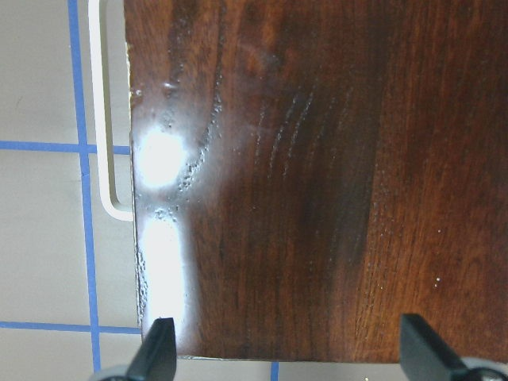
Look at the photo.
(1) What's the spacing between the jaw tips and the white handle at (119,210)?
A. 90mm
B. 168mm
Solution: B.
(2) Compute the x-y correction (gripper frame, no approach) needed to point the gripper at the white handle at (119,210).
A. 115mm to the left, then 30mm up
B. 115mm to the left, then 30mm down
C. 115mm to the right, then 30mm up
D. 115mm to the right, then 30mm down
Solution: A.
